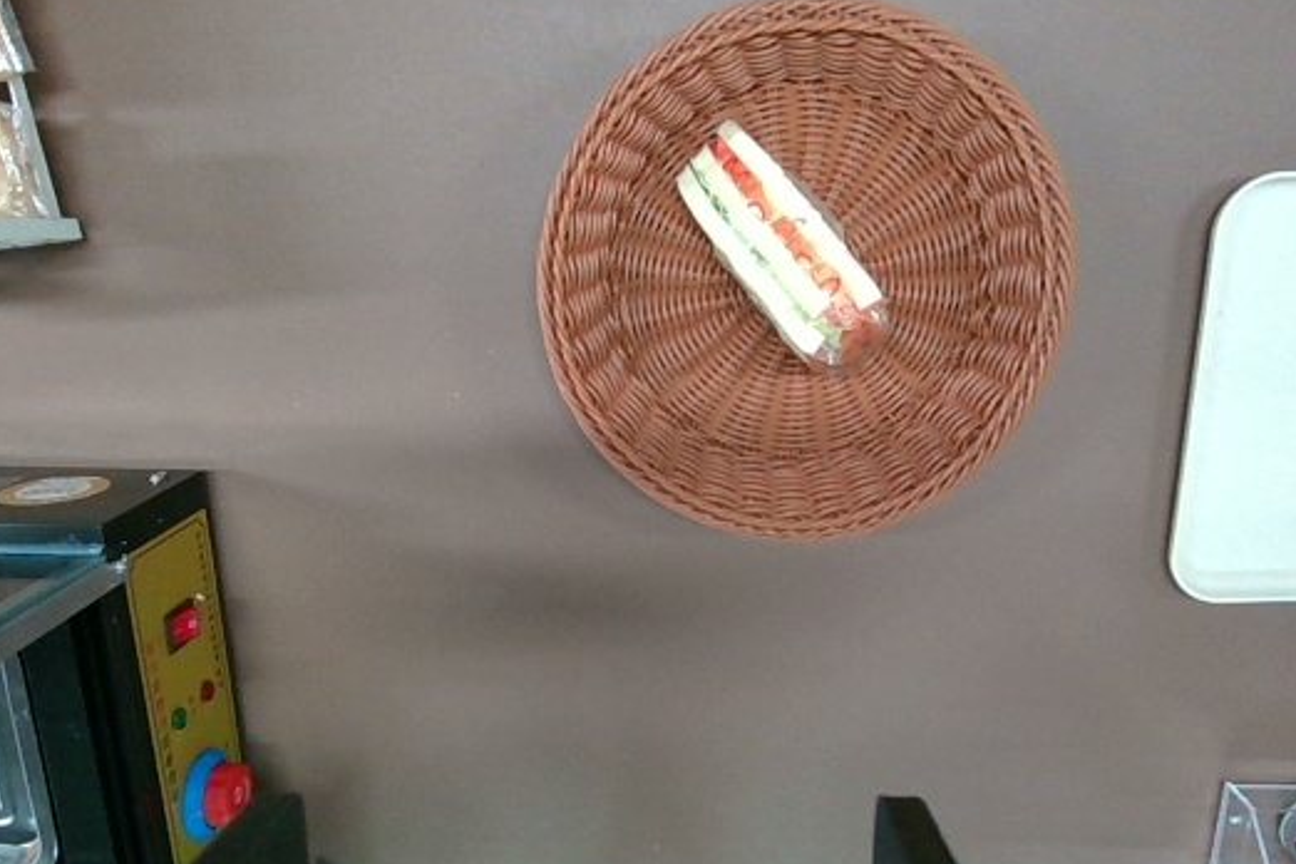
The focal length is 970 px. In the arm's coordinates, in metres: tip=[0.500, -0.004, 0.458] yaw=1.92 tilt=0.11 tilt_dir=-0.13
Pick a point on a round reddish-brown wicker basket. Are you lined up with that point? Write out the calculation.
Round reddish-brown wicker basket: at (639, 381)
Going straight down, the gripper lands at: (683, 395)
Gap right in the picture ≈ -0.026 m
Gap up in the picture ≈ 0.010 m
Picture right, in the arm's axes = (cos(yaw), sin(yaw)) = (cos(1.92), sin(1.92)) = (-0.342, 0.940)
Picture up, in the arm's axes = (-sin(yaw), cos(yaw)) = (-0.940, -0.342)
Move = gap right * picture right + gap up * picture up = -0.026 * (-0.342, 0.940) + 0.010 * (-0.940, -0.342) = (-0.001, -0.028) m
Goal = tip + move = (0.500, -0.004) + (-0.001, -0.028) = (0.499, -0.032) m
Distance to move = sqrt((-0.001)^2 + (-0.028)^2) = 0.028 m
Lined up (within 0.02 m)? 0.028 >= 0.02, so no
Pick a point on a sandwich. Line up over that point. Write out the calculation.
Sandwich: at (783, 247)
Going straight down, the gripper lands at: (683, 395)
Gap right in the picture ≈ 0.054 m
Gap up in the picture ≈ 0.089 m
Picture right, in the arm's axes = (cos(yaw), sin(yaw)) = (cos(1.92), sin(1.92)) = (-0.342, 0.940)
Picture up, in the arm's axes = (-sin(yaw), cos(yaw)) = (-0.940, -0.342)
Move = gap right * picture right + gap up * picture up = 0.054 * (-0.342, 0.940) + 0.089 * (-0.940, -0.342) = (-0.102, 0.020) m
Goal = tip + move = (0.500, -0.004) + (-0.102, 0.020) = (0.398, 0.016) m
Distance to move = sqrt((-0.102)^2 + 0.020^2) = 0.104 m
Lined up already (within 0.02 m)? 0.104 >= 0.02, so no
